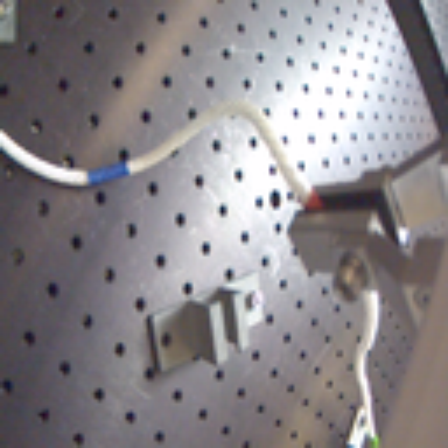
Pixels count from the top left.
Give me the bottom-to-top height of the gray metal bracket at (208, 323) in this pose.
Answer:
Roughly 3.1 centimeters
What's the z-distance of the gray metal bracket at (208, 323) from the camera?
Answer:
Roughly 22.4 centimeters
